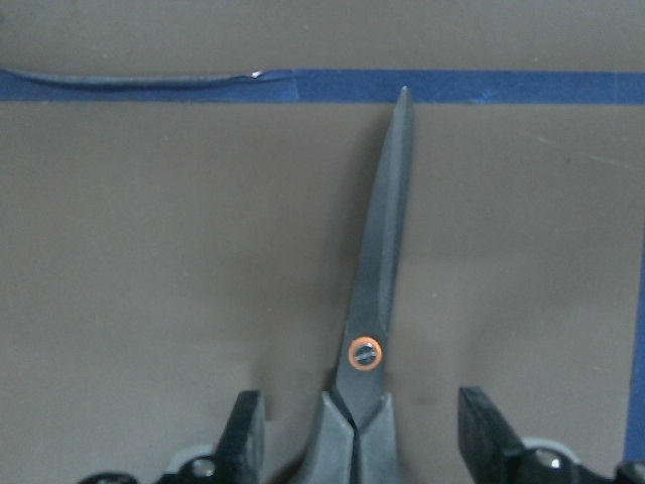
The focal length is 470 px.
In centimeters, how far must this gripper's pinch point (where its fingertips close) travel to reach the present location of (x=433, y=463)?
3.2

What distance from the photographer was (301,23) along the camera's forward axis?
0.141 metres

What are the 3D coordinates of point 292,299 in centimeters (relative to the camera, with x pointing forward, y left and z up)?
(15.1, 1.0, -1.9)

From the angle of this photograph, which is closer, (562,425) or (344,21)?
(344,21)

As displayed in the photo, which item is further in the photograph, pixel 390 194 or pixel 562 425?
pixel 562 425

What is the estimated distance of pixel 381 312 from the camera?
144 mm

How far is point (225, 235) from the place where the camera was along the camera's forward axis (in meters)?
0.147

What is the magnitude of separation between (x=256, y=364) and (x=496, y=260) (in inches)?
3.37

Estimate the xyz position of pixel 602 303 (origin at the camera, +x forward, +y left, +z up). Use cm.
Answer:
(15.8, -9.4, -2.1)

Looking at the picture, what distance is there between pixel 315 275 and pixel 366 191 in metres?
0.031

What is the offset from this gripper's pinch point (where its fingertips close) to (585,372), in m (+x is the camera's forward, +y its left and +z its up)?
(0.001, -0.078, 0.013)

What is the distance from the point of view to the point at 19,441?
0.493 feet

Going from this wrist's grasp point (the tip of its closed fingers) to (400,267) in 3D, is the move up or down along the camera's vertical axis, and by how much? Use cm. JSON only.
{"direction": "up", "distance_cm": 4.9}

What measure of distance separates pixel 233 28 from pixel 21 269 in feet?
0.321

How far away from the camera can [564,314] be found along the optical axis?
0.518ft

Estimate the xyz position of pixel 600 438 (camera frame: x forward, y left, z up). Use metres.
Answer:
(0.165, -0.097, -0.069)

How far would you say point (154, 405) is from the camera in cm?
15.2

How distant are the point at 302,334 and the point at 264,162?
0.056 m

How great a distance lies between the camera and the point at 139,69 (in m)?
0.139

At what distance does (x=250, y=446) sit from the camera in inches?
4.99

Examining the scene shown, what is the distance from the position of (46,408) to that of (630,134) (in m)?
0.208

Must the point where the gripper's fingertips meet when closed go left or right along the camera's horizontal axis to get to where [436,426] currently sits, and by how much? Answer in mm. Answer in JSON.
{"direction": "right", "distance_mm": 26}

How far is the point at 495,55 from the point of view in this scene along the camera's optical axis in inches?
5.75
